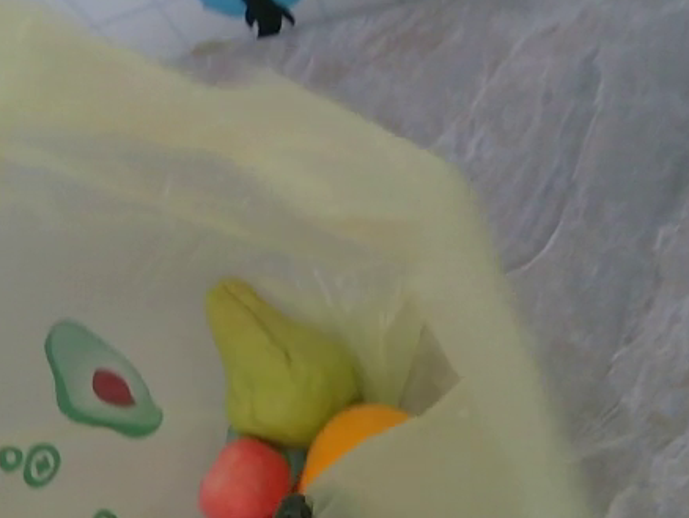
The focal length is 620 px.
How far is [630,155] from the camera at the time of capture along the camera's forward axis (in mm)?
327

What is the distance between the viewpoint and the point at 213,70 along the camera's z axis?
0.496 meters

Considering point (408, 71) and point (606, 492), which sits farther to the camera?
point (408, 71)

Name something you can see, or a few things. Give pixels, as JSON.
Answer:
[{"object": "pinkish-red round fruit", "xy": [243, 484]}, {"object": "green pear", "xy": [282, 364]}, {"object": "orange", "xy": [354, 435]}]

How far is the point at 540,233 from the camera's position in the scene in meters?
0.326

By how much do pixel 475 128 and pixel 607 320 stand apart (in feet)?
0.452

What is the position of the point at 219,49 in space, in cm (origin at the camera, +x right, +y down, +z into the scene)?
(-10.4, -17.1, 51.1)

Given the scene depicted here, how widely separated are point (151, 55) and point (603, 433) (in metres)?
0.479

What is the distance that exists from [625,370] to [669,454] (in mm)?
39

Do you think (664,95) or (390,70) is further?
(390,70)

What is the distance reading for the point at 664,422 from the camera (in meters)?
0.267

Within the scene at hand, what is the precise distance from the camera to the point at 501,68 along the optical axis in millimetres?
383

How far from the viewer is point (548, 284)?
0.313 metres

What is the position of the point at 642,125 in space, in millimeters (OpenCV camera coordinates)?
(152, -68, 331)

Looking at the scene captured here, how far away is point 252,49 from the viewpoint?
485 mm

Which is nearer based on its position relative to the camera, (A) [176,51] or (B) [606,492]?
(B) [606,492]

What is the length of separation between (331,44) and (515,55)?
0.135 m

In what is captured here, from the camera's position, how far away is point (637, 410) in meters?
0.273
